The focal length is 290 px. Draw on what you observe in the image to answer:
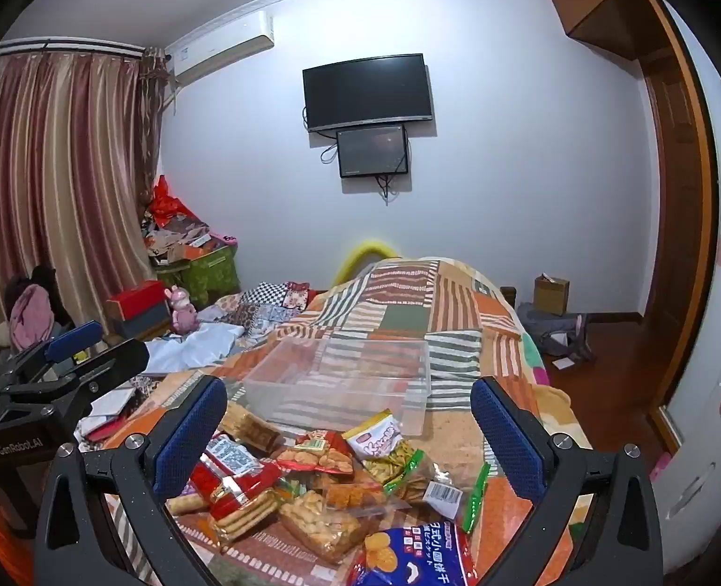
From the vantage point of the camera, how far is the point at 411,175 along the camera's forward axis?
1.583 m

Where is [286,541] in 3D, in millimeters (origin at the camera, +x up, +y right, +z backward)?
(-239, -68, -196)

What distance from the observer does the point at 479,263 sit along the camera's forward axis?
5.541 feet

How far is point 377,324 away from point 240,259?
1.657 metres

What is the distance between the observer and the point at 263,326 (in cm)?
117.3

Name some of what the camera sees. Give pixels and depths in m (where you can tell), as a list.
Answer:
- cardboard box (551, 296): 1.346 m
- pink toy (183, 310): 1.105 m
- green-edged snack bag (394, 453): 0.304 m
- blue chip bag (417, 556)

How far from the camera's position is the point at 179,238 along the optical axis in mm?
1776

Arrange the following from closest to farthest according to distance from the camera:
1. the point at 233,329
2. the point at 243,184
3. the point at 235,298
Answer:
the point at 233,329 → the point at 235,298 → the point at 243,184

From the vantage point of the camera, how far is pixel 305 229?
183.2 cm

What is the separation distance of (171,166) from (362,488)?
2.537 metres

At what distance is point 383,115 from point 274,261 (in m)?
1.207

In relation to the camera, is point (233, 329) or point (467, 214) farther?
point (467, 214)

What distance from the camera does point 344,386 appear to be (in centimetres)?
48.6

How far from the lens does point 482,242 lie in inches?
64.47

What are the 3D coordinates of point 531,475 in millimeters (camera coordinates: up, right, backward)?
(-51, 49, -59)

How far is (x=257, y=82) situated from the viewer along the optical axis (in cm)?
150.3

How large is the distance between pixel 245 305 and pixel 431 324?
2.958 feet

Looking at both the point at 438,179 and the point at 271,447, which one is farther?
the point at 438,179
